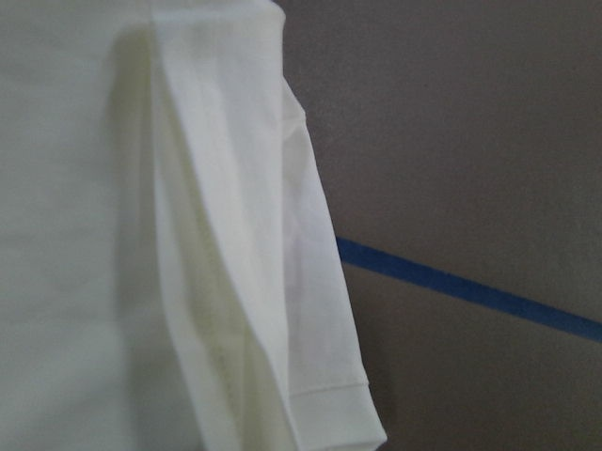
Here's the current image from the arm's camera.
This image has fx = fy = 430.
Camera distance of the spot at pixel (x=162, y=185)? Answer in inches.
around 6.4 in
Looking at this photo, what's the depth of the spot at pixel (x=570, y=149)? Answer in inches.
around 10.3 in
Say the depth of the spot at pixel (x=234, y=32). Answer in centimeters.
around 19.0 cm
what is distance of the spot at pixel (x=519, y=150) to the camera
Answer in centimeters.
around 24.4 cm
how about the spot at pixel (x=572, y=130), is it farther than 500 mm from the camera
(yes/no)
no
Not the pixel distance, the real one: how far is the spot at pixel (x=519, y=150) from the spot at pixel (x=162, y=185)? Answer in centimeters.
around 19.5 cm
